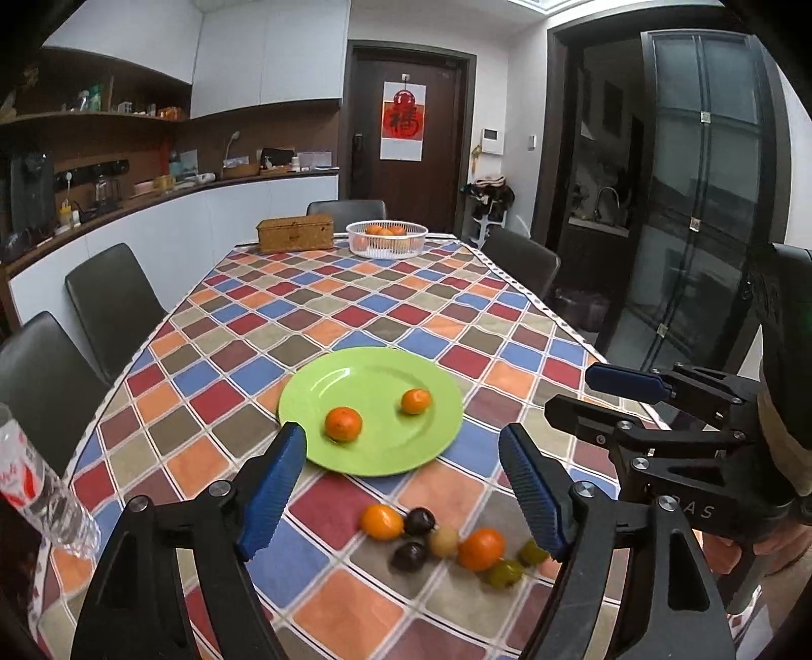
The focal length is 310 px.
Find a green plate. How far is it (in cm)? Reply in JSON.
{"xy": [368, 379], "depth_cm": 42.2}
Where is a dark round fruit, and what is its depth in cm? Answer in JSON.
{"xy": [418, 523], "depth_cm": 23.5}
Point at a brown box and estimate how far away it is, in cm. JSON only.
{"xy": [308, 232], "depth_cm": 92.9}
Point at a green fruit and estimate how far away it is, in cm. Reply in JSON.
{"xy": [508, 571], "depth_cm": 19.1}
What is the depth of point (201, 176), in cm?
154.2
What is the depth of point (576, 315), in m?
2.04
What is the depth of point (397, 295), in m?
0.68
